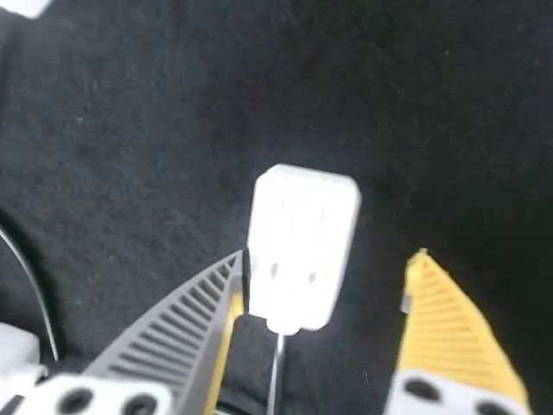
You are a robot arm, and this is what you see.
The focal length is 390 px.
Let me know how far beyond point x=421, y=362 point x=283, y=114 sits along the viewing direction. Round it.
around 2 inches
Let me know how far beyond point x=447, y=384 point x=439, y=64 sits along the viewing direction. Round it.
around 2 inches
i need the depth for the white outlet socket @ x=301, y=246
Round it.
around 4 inches
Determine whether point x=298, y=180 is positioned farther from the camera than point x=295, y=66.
no
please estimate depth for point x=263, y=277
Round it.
around 5 inches
